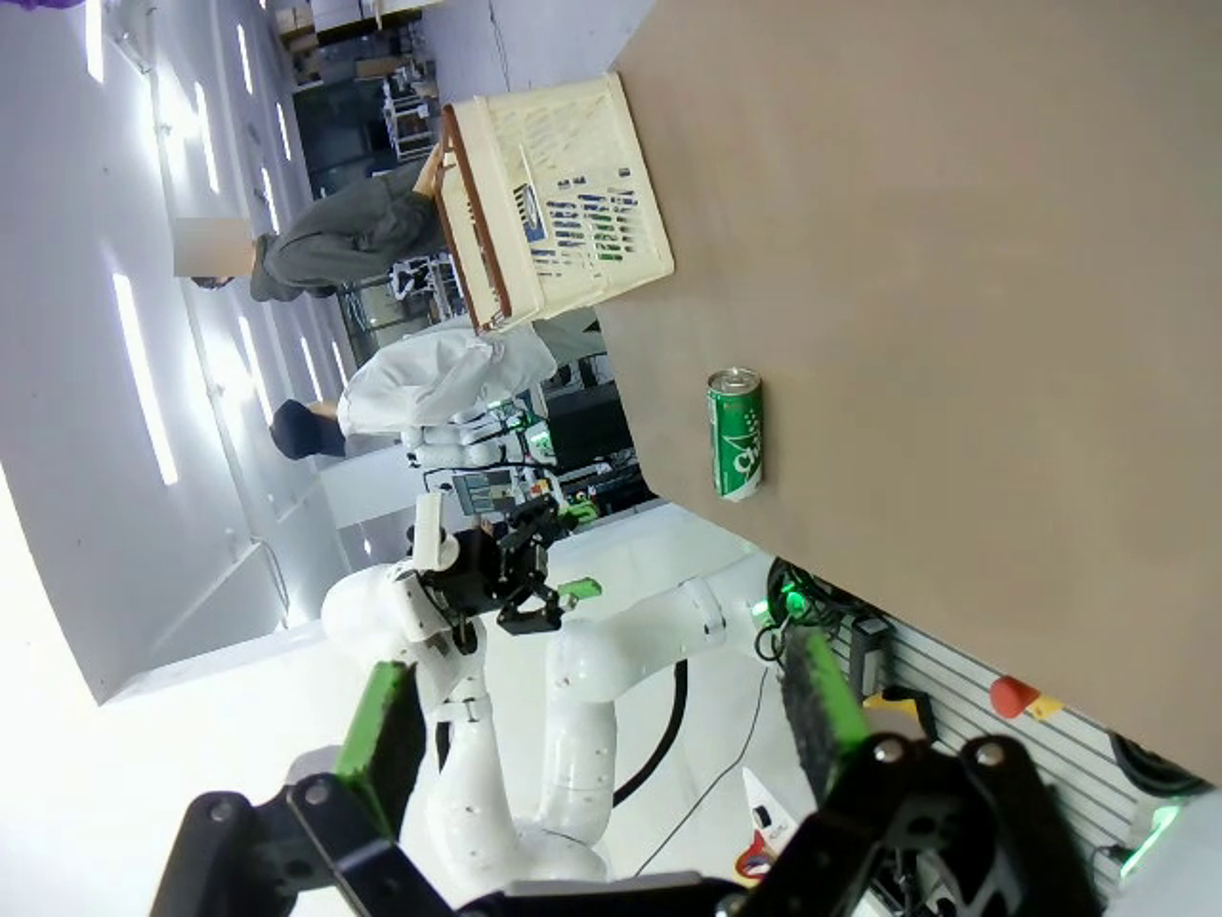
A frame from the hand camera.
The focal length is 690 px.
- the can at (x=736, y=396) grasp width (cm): 5.0
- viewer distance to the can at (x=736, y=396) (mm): 646
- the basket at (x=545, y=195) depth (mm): 707
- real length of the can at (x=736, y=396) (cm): 13.9
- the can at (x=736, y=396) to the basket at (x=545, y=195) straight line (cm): 30.6
